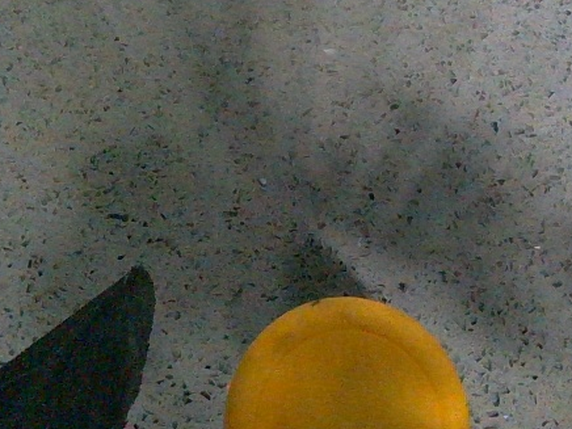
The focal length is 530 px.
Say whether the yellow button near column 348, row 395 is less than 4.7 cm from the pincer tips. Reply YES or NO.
YES
